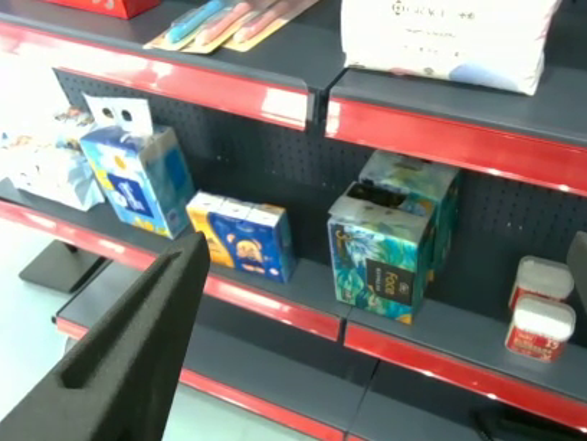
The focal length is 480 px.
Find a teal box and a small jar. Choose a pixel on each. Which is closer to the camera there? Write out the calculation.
Teal box: pixel (137, 163), depth ≈ 73.2 cm
Small jar: pixel (544, 322), depth ≈ 65.8 cm
Compare the depths: 65.8 < 73.2
Closer: small jar
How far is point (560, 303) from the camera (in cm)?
68.0
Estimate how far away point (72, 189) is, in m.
0.86
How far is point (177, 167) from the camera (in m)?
0.80
